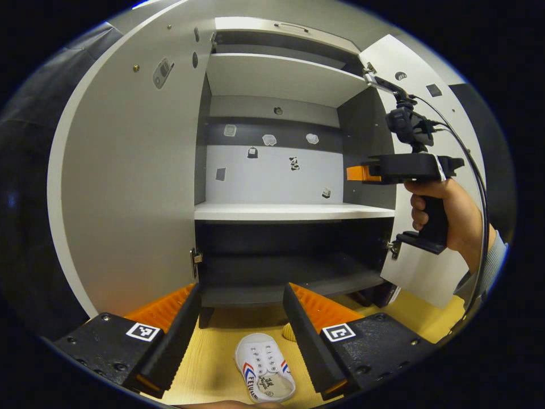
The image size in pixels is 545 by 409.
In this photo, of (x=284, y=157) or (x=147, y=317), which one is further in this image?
(x=284, y=157)

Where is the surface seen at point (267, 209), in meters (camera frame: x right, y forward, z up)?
(-0.010, 0.344, -0.012)

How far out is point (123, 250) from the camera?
0.090 metres

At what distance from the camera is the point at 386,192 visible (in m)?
0.410

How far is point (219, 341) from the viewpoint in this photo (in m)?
0.279

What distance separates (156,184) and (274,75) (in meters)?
0.513

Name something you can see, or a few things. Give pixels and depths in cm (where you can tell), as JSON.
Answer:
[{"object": "white shoe", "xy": [264, 367]}, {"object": "shoe cabinet", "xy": [277, 74], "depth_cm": 40.7}, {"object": "wooden floor", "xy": [209, 363]}]

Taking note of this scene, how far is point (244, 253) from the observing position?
563 mm

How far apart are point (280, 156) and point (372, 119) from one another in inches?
13.06

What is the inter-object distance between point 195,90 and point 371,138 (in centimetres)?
47.7

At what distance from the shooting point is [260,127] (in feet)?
1.755

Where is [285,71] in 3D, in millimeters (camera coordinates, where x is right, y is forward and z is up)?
(60, 393, 438)

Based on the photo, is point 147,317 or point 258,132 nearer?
point 147,317

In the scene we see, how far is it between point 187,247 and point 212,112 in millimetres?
486

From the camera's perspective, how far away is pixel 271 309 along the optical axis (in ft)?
1.386

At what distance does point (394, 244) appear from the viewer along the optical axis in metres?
0.347

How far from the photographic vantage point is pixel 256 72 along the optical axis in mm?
395

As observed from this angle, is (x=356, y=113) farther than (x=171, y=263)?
Yes
